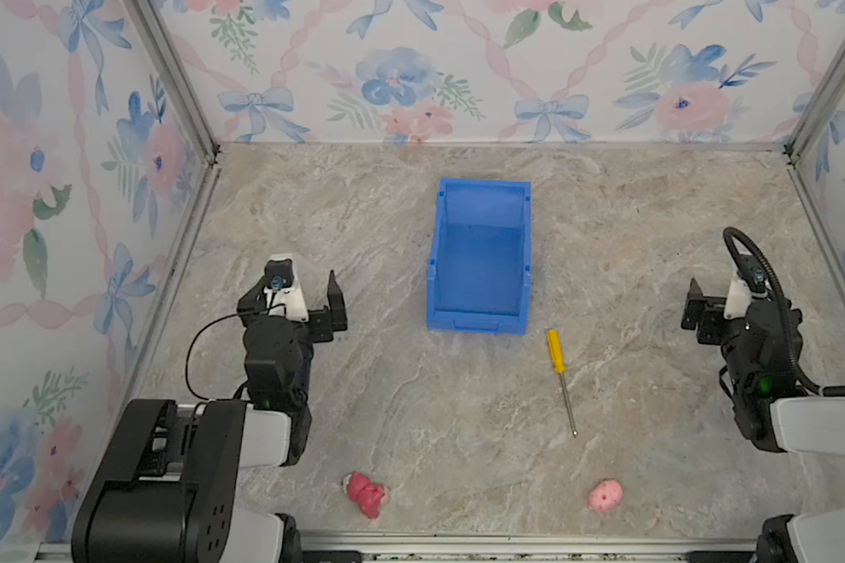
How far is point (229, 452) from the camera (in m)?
0.48
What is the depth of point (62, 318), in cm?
82.6
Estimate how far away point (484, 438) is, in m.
0.87
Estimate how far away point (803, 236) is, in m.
1.09
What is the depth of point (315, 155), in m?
1.21
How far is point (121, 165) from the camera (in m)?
0.97
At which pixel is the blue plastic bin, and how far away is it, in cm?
(482, 255), 107.2 cm
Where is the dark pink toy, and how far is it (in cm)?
(370, 497), 79.0 cm
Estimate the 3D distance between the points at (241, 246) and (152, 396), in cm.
27.9
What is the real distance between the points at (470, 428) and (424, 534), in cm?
14.8
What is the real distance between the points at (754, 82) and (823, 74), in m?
0.12
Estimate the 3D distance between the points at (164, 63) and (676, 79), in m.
0.92
